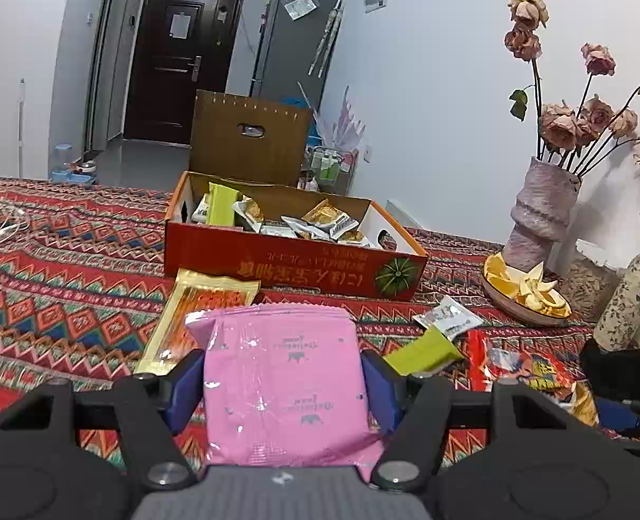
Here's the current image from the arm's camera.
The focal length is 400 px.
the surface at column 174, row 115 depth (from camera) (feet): 14.0
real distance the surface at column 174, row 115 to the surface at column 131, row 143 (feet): 2.0
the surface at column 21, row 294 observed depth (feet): 1.1
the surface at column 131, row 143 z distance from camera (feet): 13.4
